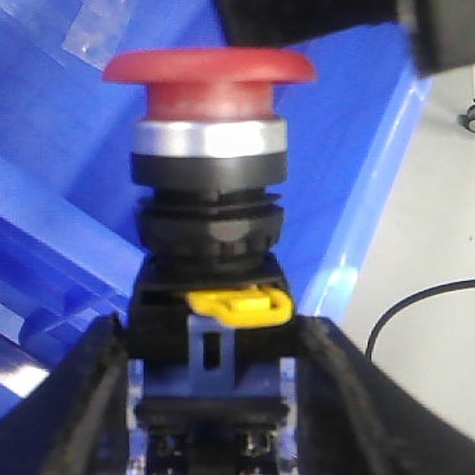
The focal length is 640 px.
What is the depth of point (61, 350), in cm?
29.6
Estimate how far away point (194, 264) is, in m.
0.109
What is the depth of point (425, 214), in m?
1.096
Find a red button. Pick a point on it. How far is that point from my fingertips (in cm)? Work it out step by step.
Where the fingertips would meet: pixel (205, 400), depth ≈ 11.6 cm
Red button: pixel (194, 83), depth ≈ 10.2 cm
Forward = object depth - fingertip depth = 10.2 - 11.6 = -1.4 cm
Right of the fingertips ≈ -0.2 cm
Down from the fingertips ≈ -5.5 cm
Total distance = sqrt(forward^2 + right^2 + down^2) = sqrt((-1.4)^2 + (-0.2)^2 + (-5.5)^2) = 5.7 cm
